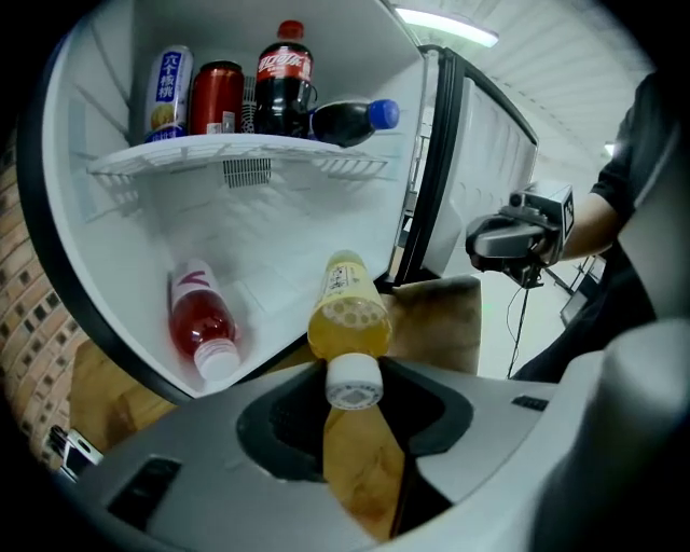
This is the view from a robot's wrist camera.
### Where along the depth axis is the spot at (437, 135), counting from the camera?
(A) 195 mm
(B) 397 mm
A

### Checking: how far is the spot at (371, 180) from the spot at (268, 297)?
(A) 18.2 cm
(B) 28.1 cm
B

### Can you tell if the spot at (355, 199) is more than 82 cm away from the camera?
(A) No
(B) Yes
A

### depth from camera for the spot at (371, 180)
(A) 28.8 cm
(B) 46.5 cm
A

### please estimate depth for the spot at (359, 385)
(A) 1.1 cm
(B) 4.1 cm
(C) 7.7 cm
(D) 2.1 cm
C

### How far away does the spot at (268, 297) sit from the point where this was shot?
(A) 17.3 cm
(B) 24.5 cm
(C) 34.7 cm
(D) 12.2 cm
B

